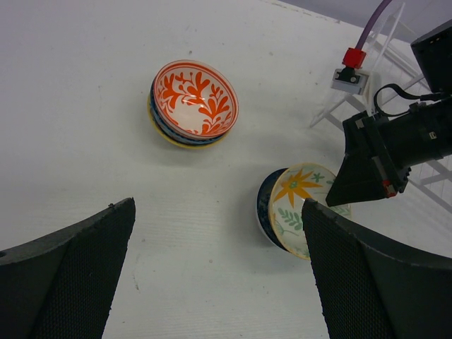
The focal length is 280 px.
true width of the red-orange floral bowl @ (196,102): 11.7 centimetres
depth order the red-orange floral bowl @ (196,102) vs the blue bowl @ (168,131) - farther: The red-orange floral bowl
